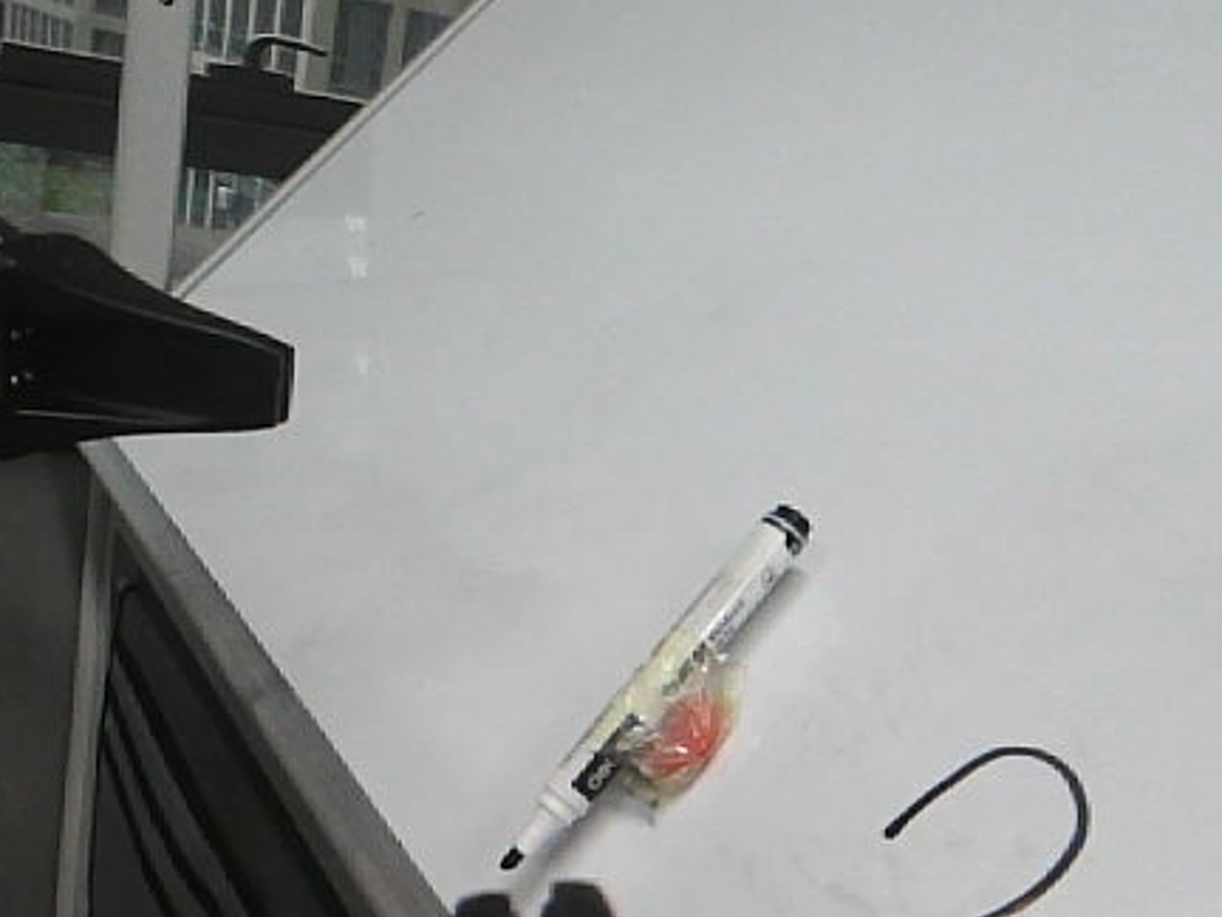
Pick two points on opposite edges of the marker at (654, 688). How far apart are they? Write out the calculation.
Actual size ≈ 13.8 cm
Edge pixels: (505, 867), (800, 515)
Size in pixels = sqrt((800 - 505)^2 + (867 - 515)^2) = 459 px
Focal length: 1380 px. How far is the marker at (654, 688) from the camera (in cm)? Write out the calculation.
Depth = focal length * actual size / size in pixels = 1380 * 13.8 / 459 = 41.5 cm
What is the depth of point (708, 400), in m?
0.508
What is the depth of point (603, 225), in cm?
62.3
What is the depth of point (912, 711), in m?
0.378
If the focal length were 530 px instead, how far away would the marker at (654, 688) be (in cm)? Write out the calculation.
Depth = focal length * actual size / size in pixels = 530 * 13.8 / 459 = 15.9 cm
